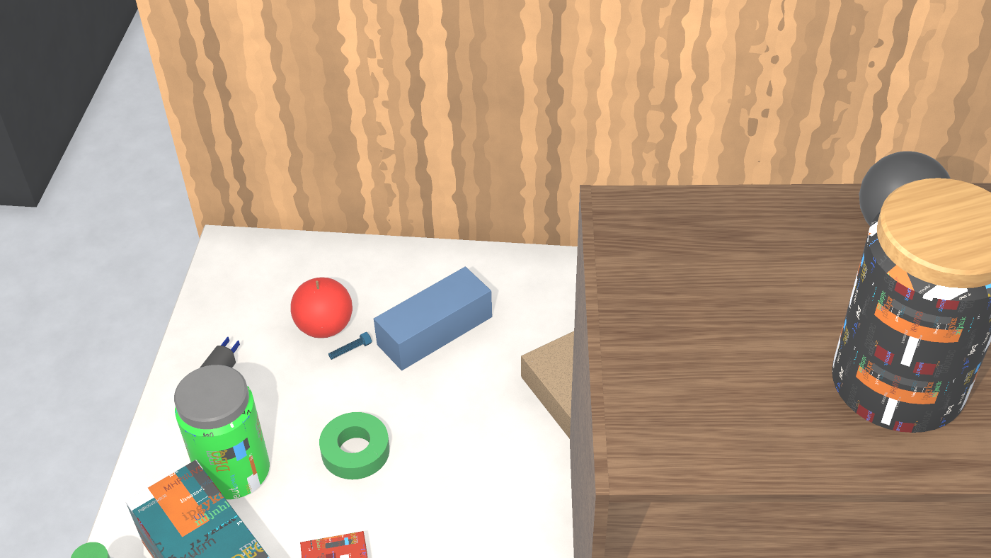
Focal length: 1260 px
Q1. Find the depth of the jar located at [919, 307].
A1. 0.74 m

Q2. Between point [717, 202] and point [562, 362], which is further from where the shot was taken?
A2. point [562, 362]

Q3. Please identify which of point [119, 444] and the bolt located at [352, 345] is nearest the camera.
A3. the bolt located at [352, 345]

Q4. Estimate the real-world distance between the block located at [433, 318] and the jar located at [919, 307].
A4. 0.64 m

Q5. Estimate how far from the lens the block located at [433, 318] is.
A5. 1.30 m

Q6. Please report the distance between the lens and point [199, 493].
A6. 1.12 m

